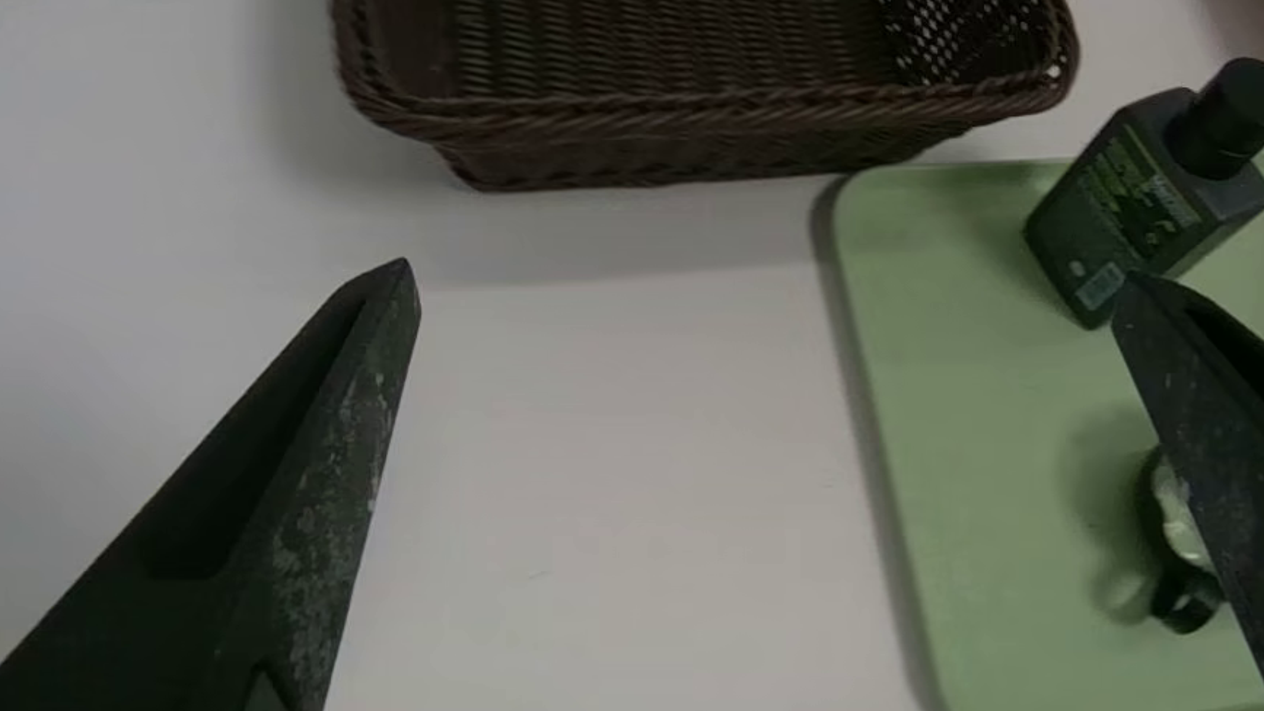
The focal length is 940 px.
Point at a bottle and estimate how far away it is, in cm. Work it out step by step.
Pixel: (1162, 188)
Edge pixels: (1118, 111), (1219, 243)
Span in pixels = √((1219 − 1118)² + (243 − 111)²) = 166 px
Physical span ≈ 6.5 cm
Depth = focal length × physical span / span in pixels = 940 × 6.5 / 166 = 36.8 cm
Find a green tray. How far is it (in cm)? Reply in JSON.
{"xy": [1013, 429], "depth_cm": 41.7}
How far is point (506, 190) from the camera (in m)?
0.443
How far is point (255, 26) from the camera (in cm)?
48.0
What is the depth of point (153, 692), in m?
0.064
